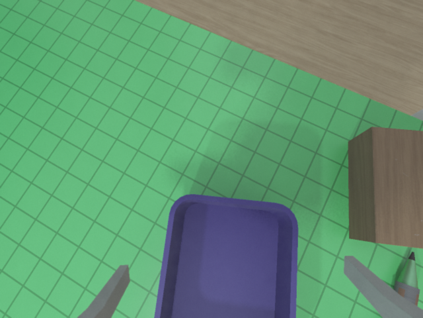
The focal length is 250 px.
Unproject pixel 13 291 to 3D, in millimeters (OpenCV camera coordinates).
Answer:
(-197, 132, 245)

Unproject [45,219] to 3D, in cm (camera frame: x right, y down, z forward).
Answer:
(-17.6, 6.3, 26.1)

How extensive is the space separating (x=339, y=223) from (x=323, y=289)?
0.212 ft

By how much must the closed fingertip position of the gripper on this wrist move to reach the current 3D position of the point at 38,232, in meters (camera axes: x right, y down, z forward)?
(-0.194, 0.023, 0.137)

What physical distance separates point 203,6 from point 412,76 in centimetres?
111.7

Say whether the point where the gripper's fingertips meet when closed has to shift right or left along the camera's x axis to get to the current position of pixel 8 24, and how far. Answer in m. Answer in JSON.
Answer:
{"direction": "left", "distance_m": 0.279}

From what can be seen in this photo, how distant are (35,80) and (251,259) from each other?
32.5cm

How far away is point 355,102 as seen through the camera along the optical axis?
0.272 m

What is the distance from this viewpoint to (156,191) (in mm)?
261

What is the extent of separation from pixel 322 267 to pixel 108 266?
209 millimetres

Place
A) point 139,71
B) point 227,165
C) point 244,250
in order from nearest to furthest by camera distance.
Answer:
point 244,250 < point 227,165 < point 139,71

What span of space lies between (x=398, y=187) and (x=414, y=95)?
1.293 metres

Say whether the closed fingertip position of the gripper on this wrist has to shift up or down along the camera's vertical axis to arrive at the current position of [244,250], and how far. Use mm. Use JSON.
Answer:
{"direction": "down", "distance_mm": 35}

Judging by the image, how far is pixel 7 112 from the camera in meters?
0.293

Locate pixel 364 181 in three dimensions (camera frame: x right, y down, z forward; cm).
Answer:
(13.8, 2.0, 22.2)

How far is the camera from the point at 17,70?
306 millimetres

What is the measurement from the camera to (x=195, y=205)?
0.828ft

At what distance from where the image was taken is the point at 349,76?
1.207 meters

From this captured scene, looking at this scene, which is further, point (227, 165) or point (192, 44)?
point (192, 44)

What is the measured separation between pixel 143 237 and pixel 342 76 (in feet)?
4.228

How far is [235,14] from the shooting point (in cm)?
132.9

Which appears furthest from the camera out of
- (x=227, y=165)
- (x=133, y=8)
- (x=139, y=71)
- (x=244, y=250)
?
(x=133, y=8)

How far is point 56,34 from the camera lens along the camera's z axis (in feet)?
1.037

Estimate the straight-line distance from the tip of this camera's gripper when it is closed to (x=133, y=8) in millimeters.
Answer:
338

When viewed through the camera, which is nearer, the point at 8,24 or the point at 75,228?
the point at 75,228

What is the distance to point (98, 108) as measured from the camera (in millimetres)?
288
